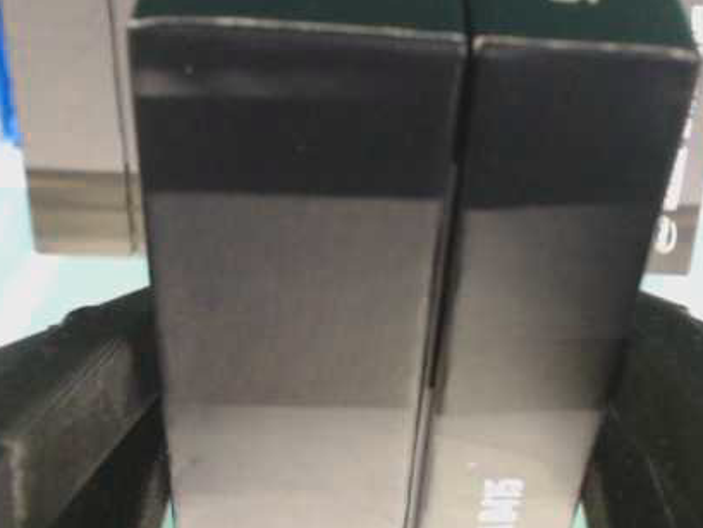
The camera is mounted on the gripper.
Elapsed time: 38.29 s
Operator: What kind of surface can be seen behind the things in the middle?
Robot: The surface behind them is a pale, whitish-turquoise colour.
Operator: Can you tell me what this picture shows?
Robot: Two dark, glossy boxes stand side by side between black gripper fingers, with more boxes partly visible behind them on a pale surface.
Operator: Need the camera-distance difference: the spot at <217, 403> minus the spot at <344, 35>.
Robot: 0.031m
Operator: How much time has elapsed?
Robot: 38.29 seconds
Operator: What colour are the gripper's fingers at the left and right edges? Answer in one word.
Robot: Black
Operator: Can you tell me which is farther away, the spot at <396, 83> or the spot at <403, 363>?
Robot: the spot at <403, 363>
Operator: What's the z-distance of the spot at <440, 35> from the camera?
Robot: 0.095m
